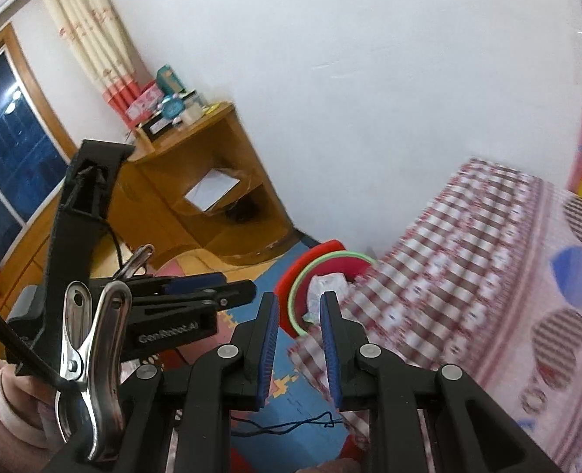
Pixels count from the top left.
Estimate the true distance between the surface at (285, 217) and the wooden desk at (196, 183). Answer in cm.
around 50.3 centimetres

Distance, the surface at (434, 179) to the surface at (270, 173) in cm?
around 75.9 centimetres

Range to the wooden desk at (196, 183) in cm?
around 133.2 centimetres

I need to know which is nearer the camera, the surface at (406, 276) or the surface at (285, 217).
the surface at (406, 276)

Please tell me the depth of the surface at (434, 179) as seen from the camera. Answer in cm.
around 45.6 centimetres

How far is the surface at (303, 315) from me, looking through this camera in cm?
around 65.5 centimetres

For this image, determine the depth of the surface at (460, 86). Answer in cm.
around 28.2 centimetres

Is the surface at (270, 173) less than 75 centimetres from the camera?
no

